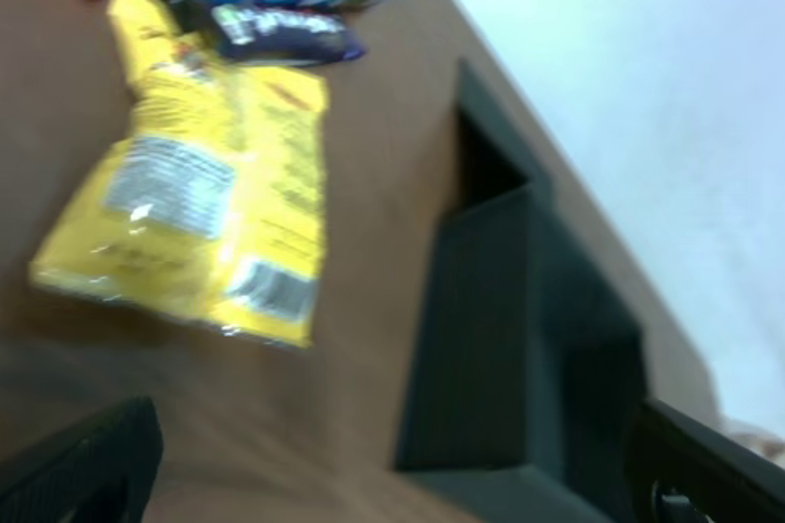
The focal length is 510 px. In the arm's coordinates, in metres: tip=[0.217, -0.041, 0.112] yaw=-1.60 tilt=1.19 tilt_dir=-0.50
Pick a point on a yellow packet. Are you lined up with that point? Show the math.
Yellow packet: pixel (187, 235)
Spot straight below the gripper: (98, 463)
Gap right in the picture ~ -0.005 m (measured parallel to the ground, though from here the point appears right of the landing spot)
Gap up in the picture ~ 0.073 m
Picture right, in the arm's axes = (cos(yaw), sin(yaw)) = (cos(-1.60), sin(-1.60)) = (-0.029, -1.000)
Picture up, in the arm's axes = (-sin(yaw), cos(yaw)) = (1.000, -0.029)
Move = gap right * picture right + gap up * picture up = -0.005 * (-0.029, -1.000) + 0.073 * (1.000, -0.029) = (0.073, 0.003) m
Target = tip + move = (0.217, -0.041) + (0.073, 0.003) = (0.290, -0.038) m
Distance to move = sqrt(0.073**2 + 0.003**2) = 0.073 m
Lined up (within 0.02 m)? 0.073 >= 0.02, so no
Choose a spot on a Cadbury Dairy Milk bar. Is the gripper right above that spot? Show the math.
Cadbury Dairy Milk bar: pixel (260, 35)
Spot straight below the gripper: (98, 463)
Gap right in the picture ~ 0.011 m
Gap up in the picture ~ 0.201 m
Picture right, in the arm's axes = (cos(yaw), sin(yaw)) = (cos(-1.60), sin(-1.60)) = (-0.029, -1.000)
Picture up, in the arm's axes = (-sin(yaw), cos(yaw)) = (1.000, -0.029)
Move = gap right * picture right + gap up * picture up = 0.011 * (-0.029, -1.000) + 0.201 * (1.000, -0.029) = (0.201, -0.017) m
Target = tip + move = (0.217, -0.041) + (0.201, -0.017) = (0.418, -0.058) m
Distance to move = sqrt(0.201**2 + (-0.017)**2) = 0.202 m
Lined up (within 0.02 m)? 0.202 >= 0.02, so no
